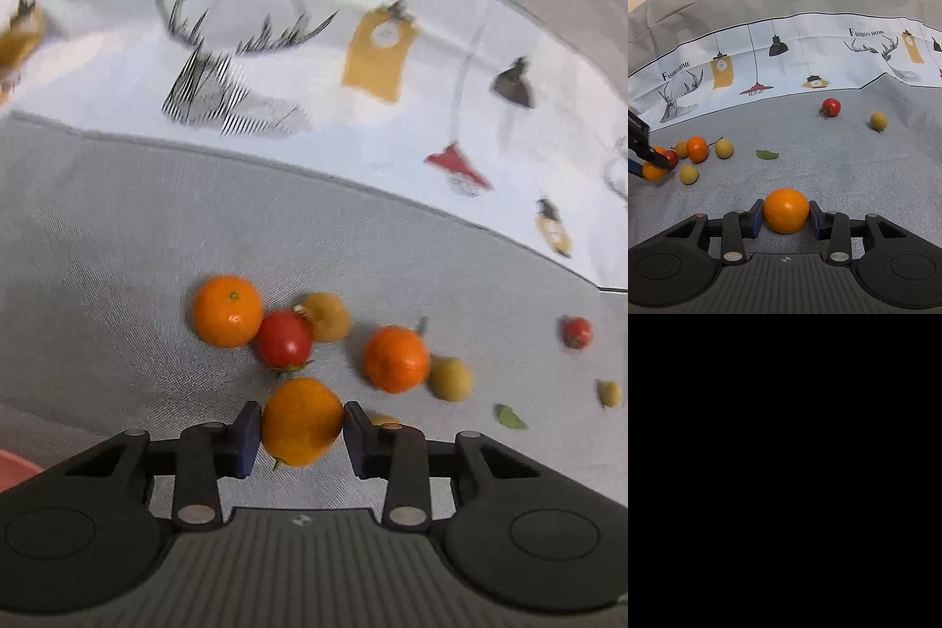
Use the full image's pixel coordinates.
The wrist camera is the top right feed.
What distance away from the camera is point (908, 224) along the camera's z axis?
13.2 centimetres

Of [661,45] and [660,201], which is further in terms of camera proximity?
[661,45]

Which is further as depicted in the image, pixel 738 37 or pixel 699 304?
pixel 738 37

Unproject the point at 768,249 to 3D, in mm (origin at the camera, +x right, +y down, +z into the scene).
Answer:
(-15, 80, 142)

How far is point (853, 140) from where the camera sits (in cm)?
23.0

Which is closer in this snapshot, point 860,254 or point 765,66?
point 860,254

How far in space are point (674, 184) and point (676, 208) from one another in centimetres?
4.6

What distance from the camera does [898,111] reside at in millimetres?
256

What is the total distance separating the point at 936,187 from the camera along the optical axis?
149mm

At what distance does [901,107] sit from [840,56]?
0.271 metres

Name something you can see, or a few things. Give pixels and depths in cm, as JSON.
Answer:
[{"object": "yellow fruit", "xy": [879, 120], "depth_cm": 23.4}, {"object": "printed lamp-and-deer banner", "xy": [788, 48], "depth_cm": 44.3}]

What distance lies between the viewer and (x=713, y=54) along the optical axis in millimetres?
438

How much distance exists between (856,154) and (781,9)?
487 mm

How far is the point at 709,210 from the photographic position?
18.3 cm

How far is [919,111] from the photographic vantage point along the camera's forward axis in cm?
23.7

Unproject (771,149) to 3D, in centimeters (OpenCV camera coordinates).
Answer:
(-1.8, -1.1, 24.3)

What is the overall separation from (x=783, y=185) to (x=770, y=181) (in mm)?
16

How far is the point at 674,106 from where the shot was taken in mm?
427
